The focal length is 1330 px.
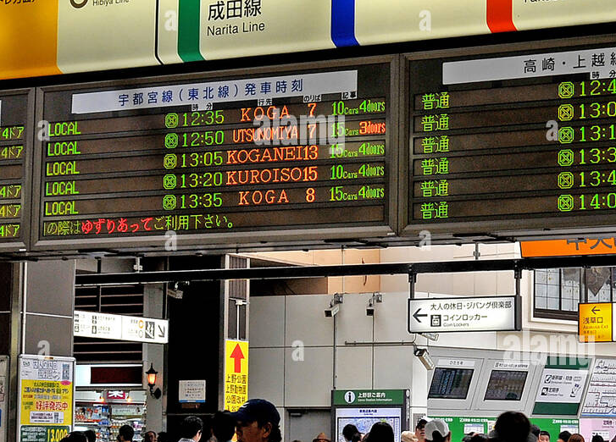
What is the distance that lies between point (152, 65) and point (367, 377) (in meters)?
17.1

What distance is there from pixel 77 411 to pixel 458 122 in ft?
53.2

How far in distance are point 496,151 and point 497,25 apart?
455 mm

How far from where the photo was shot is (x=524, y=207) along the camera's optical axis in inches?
183

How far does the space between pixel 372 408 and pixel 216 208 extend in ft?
55.9

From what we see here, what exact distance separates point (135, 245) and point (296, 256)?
57.6 feet

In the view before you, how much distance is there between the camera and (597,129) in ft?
15.1

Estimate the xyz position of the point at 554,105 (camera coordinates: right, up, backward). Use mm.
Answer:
(866, 406, -4670)

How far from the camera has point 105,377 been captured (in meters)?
21.6

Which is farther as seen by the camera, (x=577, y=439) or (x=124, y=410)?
(x=124, y=410)

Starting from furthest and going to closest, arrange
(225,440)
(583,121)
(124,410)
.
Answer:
(124,410) → (225,440) → (583,121)

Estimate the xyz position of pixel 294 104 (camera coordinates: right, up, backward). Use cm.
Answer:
(-5, 44, -504)

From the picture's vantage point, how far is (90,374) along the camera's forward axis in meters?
20.8

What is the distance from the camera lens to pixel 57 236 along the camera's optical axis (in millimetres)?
5363

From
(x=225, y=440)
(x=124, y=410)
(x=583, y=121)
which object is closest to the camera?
(x=583, y=121)

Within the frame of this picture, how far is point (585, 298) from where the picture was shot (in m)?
24.3

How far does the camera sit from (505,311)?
14311mm

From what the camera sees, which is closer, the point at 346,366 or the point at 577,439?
the point at 577,439

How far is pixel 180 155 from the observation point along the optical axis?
521 cm

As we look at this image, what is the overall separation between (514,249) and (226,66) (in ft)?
61.0

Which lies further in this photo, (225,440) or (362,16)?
(225,440)

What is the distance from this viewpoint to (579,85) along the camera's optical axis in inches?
183

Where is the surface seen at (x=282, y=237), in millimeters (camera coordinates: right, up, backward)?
(-95, -61, -4966)
